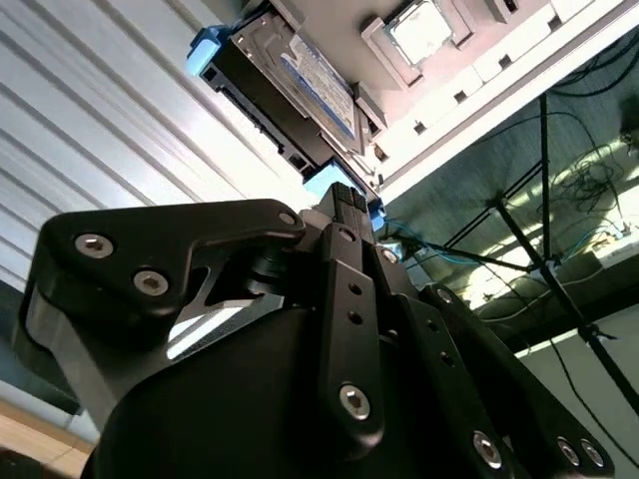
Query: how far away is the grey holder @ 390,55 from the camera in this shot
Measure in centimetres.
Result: 29.0 centimetres
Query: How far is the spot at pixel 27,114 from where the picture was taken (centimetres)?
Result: 34.1 centimetres
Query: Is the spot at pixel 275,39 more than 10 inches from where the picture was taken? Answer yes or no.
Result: no
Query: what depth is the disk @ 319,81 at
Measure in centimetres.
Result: 23.3 centimetres
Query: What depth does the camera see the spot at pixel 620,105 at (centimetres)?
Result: 112.2 centimetres
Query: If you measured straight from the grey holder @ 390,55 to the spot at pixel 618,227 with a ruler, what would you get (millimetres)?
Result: 1449 millimetres
